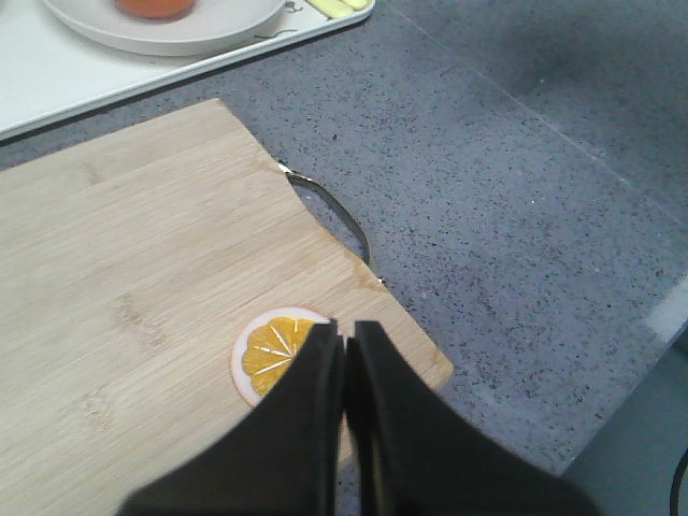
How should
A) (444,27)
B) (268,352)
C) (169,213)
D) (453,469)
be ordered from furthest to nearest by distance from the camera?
(444,27) > (169,213) > (268,352) > (453,469)

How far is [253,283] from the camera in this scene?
28.3 cm

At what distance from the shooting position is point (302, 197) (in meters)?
0.339

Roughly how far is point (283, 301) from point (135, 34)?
0.871ft

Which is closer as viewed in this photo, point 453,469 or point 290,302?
point 453,469

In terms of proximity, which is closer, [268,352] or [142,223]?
[268,352]

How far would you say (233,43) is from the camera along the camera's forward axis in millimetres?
401

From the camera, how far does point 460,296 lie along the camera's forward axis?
1.032ft

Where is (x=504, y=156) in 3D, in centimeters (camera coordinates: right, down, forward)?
(11.8, -5.8, 39.2)

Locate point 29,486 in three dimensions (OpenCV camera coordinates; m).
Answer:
(-0.128, 0.102, 0.215)

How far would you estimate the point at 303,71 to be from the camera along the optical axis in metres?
0.421

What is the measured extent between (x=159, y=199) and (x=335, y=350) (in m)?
0.229

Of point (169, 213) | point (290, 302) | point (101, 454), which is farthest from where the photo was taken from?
point (169, 213)

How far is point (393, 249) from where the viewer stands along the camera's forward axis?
328 mm

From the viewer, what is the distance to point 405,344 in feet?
0.895

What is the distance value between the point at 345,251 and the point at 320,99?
0.498ft

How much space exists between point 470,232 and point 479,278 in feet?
0.115

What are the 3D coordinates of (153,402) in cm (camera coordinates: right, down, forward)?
(-8.7, 7.6, 24.0)

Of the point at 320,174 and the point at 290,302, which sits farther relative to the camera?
the point at 320,174

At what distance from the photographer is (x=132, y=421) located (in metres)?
0.235

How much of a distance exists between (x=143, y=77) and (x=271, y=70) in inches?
3.73

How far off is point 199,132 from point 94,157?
6.4 cm

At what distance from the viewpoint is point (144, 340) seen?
257 mm
